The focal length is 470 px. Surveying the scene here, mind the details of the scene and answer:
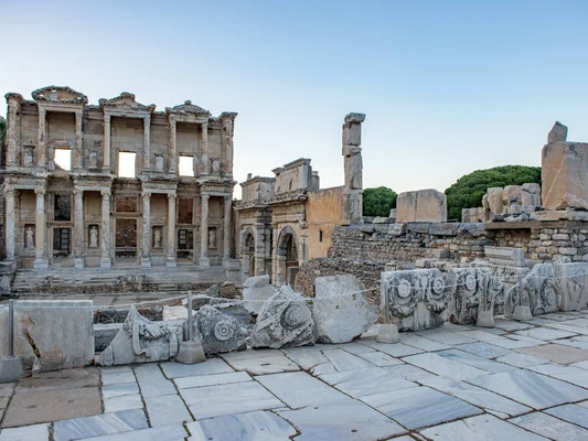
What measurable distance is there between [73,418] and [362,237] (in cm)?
1076

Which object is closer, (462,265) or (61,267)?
(462,265)

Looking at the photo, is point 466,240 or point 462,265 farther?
point 466,240

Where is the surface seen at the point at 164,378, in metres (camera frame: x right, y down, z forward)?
(-1.24, 1.52, 4.48)

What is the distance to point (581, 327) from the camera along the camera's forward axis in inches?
262

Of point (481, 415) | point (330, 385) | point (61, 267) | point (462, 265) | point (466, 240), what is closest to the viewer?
point (481, 415)

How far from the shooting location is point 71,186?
25362mm

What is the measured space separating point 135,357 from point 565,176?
8.79 meters

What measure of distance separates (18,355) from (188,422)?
7.37 feet

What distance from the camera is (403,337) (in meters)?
6.06

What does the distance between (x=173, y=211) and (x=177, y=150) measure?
386cm

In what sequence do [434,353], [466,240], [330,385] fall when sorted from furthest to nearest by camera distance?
1. [466,240]
2. [434,353]
3. [330,385]

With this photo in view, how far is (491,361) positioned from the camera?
5.01 m

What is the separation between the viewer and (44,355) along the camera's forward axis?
4672mm

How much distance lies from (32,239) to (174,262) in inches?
292

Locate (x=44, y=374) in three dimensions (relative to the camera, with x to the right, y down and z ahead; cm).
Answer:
(-243, 150, 459)

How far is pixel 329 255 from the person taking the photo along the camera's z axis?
1510cm

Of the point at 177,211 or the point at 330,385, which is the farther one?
the point at 177,211

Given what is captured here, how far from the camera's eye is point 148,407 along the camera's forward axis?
3.75 meters

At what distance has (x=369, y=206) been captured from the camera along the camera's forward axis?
46421mm

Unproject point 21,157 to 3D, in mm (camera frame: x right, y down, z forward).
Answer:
(-14227, -3313, 24552)

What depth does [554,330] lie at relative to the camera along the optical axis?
21.4 feet

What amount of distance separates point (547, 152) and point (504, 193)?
9.70 meters
